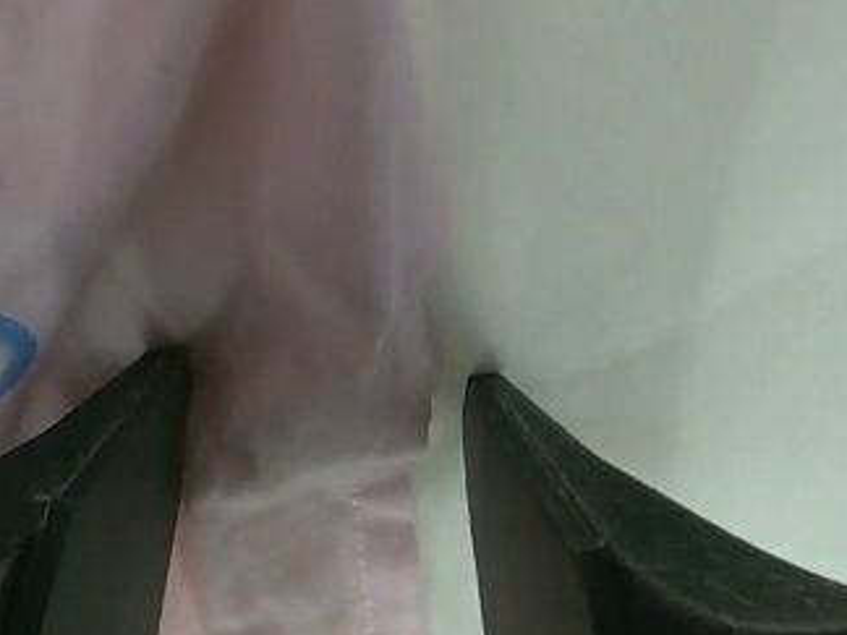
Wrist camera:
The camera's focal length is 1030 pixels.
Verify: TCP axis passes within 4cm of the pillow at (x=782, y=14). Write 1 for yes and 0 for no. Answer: 0
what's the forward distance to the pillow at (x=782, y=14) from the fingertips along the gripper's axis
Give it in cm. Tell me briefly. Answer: 1.7cm from the fingertips.
